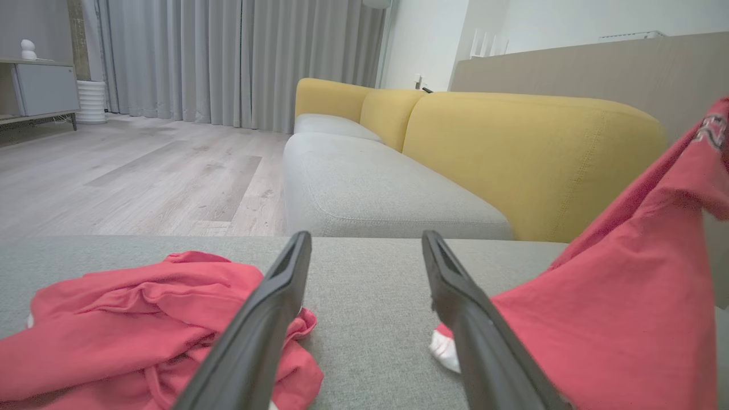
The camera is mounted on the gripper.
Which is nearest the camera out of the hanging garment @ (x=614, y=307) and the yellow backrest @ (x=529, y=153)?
hanging garment
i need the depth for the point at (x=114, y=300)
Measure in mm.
159
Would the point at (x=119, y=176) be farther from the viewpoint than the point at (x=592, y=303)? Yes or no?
yes
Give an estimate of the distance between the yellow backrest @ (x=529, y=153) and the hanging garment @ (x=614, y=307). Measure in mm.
685
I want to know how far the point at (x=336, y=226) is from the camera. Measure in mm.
599
